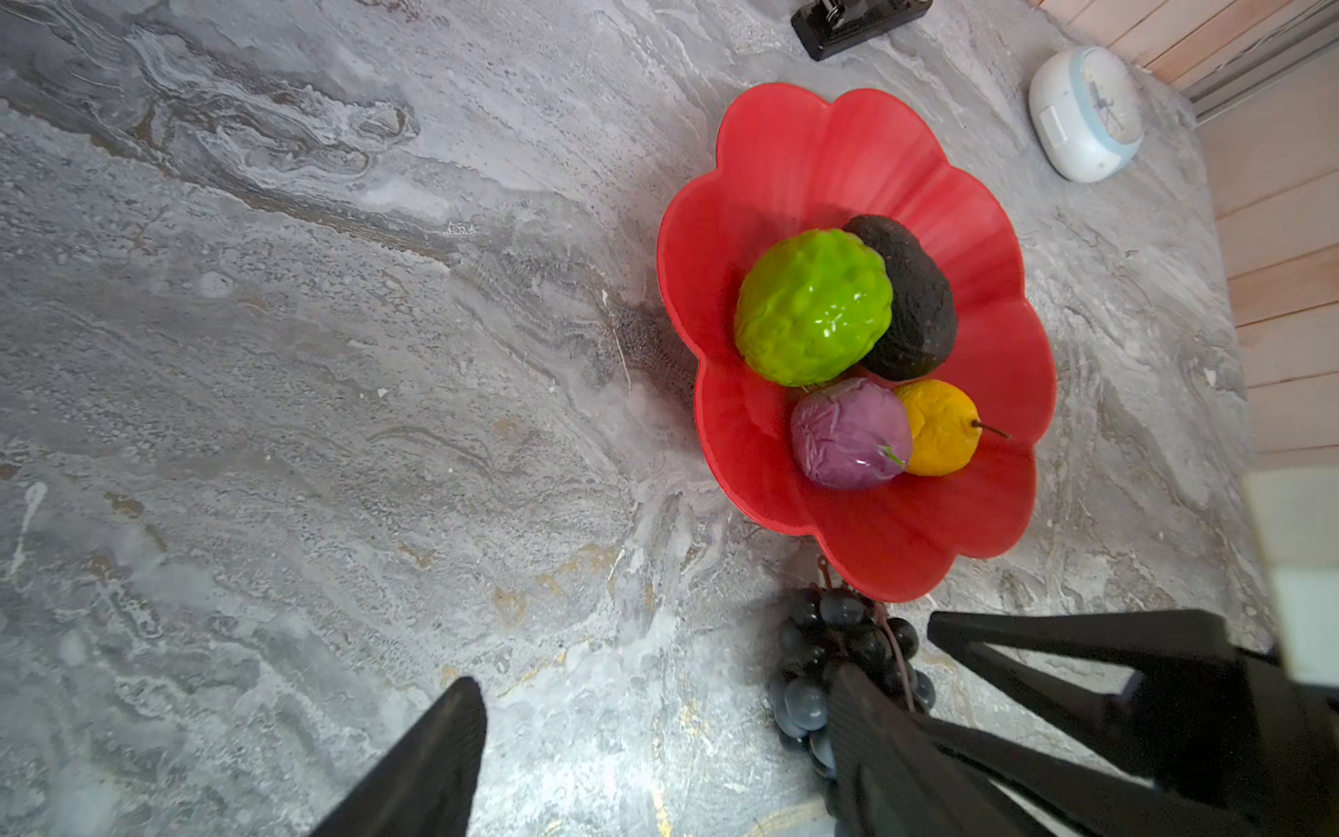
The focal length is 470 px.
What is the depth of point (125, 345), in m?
0.170
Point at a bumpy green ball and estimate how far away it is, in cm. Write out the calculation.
Position in the image: (816, 294)
Edge pixels: (757, 263), (866, 353)
Apparent size = √((866 - 757)² + (353 - 263)²) = 141 px
Actual size ≈ 6.4 cm
Distance = focal length · actual size / apparent size = 470 · 6.4 / 141 = 21.3 cm
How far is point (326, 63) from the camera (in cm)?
20.8
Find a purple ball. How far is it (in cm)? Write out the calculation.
Position in the image: (848, 423)
Edge pixels: (836, 384), (863, 488)
Apparent size = √((863 - 836)² + (488 - 384)²) = 107 px
Actual size ≈ 4.9 cm
Distance = focal length · actual size / apparent size = 470 · 4.9 / 107 = 21.5 cm
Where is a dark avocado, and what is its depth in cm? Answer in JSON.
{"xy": [913, 347], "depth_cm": 24.2}
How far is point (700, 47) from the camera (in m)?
0.282
